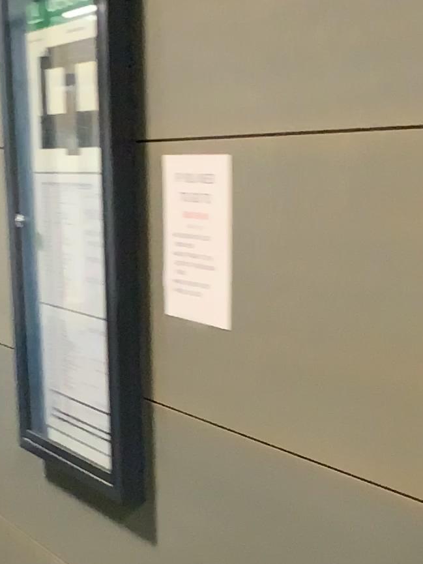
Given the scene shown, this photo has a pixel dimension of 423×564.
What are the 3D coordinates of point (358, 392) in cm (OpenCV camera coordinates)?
(22, 16, 156)

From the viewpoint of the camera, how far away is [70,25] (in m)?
2.25

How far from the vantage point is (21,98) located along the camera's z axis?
250cm

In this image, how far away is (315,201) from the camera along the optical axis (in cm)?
161

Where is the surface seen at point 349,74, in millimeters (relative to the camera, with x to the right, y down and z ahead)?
(191, -289, 1528)

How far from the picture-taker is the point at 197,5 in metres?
1.84

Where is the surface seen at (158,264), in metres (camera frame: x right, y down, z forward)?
(-0.10, -0.03, 2.00)

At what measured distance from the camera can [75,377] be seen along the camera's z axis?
2364 mm

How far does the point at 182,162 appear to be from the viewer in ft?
6.22

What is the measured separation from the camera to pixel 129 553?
223 centimetres

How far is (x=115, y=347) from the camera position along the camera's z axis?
211cm

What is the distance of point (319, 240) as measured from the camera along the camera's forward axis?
1609 mm
